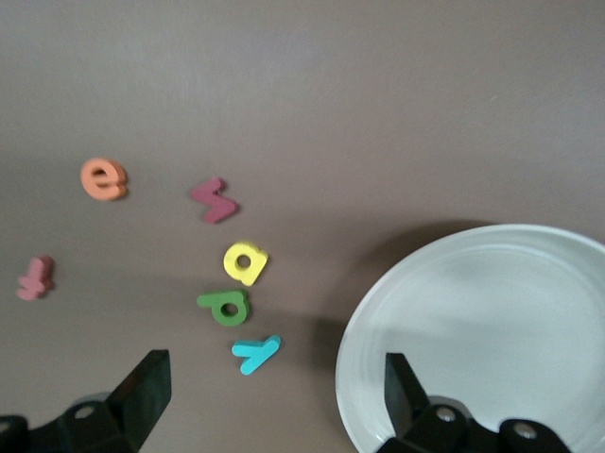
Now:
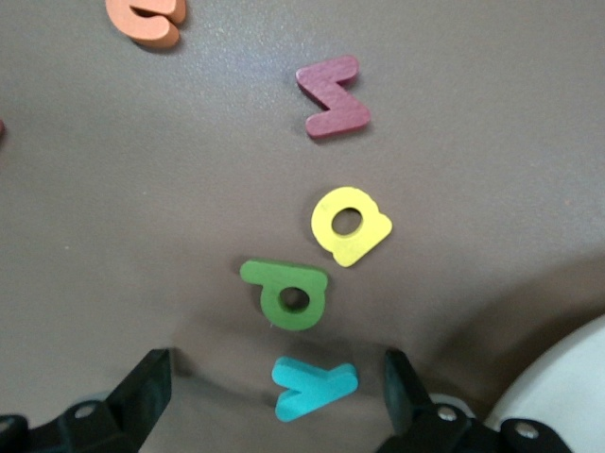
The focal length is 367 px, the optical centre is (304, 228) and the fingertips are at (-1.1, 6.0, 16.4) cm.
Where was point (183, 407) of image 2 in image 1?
[186, 379]
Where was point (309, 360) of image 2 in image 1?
[250, 338]
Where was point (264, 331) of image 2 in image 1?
[220, 329]
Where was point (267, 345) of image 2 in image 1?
[225, 336]
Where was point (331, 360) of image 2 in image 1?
[262, 335]
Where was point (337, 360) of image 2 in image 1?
[265, 335]
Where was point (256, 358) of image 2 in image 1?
[221, 344]
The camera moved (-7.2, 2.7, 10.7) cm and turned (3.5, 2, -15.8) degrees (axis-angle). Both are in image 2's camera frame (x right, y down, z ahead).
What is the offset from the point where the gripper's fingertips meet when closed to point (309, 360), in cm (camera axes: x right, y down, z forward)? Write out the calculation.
Match in image 1: (250, 338)
Lens distortion: small
Corrected for the turn = (250, 338) rotated by (-3.5, -2, 15.8) degrees = (204, 342)
Shift in x = 204 - 309 = -105 px
Pixels from centre = 204 - 304 = -100 px
Depth = (focal length × move right - pixels from centre × move ahead) / shift = (367 × (-7.2) - (-100) × 10.7) / (-105) = (-2642.4 - (-1070)) / (-105) = -1572.4 / (-105) = 15.0 cm
Right of the camera = (x - centre x) × depth / focal length = (309 - 304) × 15.0 / 367 = 0.2 cm
Down from the camera = (y - centre y) × depth / focal length = (360 - 228) × 15.0 / 367 = 5.4 cm
Offset = (right, down, depth) - fingertips = (0.2, 5.4, 15.0) - (-1.1, 6.0, 16.4) = (1.3, -0.6, -1.4) cm
Between the fingers? yes
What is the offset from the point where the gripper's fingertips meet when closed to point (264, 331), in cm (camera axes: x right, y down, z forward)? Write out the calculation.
Match in image 1: (220, 329)
Lens distortion: small
Corrected for the turn = (220, 329) rotated by (-3.5, -2, 15.8) degrees = (177, 325)
Shift in x = 177 - 264 = -87 px
Pixels from centre = 177 - 304 = -127 px
Depth = (focal length × move right - pixels from centre × move ahead) / shift = (367 × (-7.2) - (-127) × 10.7) / (-87) = (-2642.4 - (-1358.9)) / (-87) = -1283.5 / (-87) = 14.8 cm
Right of the camera = (x - centre x) × depth / focal length = (264 - 304) × 14.8 / 367 = -1.6 cm
Down from the camera = (y - centre y) × depth / focal length = (331 - 228) × 14.8 / 367 = 4.2 cm
Offset = (right, down, depth) - fingertips = (-1.6, 4.2, 14.8) - (-1.1, 6.0, 16.4) = (-0.5, -1.8, -1.6) cm
Between the fingers? no
